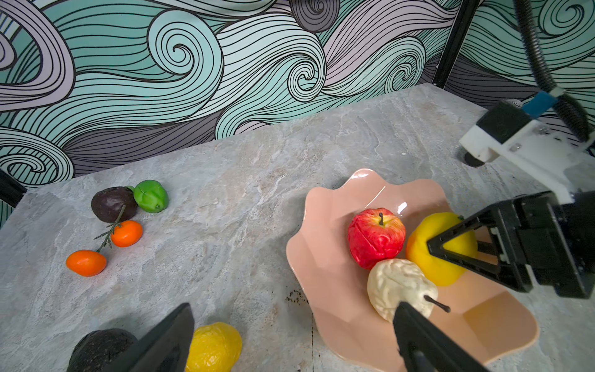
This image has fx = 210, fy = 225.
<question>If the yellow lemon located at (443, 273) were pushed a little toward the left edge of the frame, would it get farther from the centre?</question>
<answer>no</answer>
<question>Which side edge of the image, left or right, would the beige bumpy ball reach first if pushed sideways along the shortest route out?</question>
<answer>right</answer>
